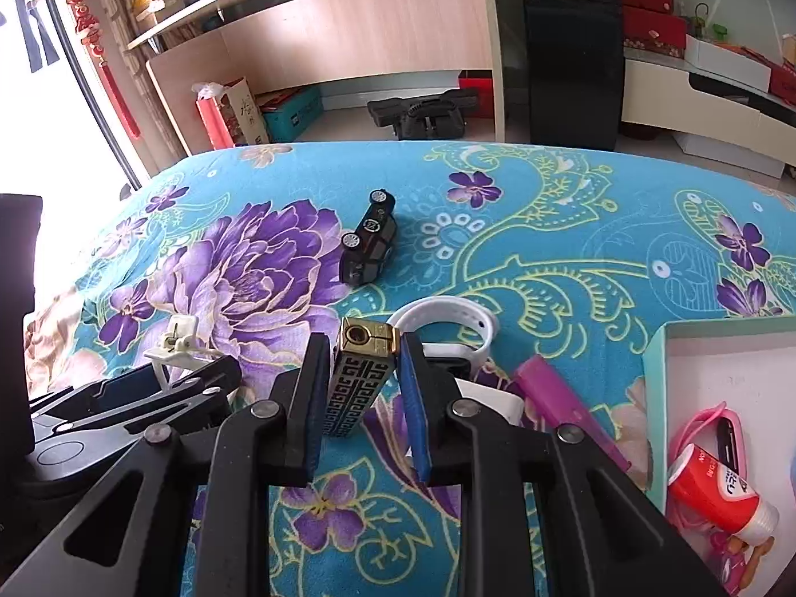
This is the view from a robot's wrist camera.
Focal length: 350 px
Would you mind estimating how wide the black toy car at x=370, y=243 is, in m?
0.027 m
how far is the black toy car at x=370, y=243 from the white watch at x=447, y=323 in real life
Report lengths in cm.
6.9 cm
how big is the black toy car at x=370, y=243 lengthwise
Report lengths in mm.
71 mm
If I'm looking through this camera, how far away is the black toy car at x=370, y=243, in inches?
8.7 in
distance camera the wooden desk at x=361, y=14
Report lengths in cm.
111.9 cm
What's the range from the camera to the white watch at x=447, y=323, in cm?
19.5 cm
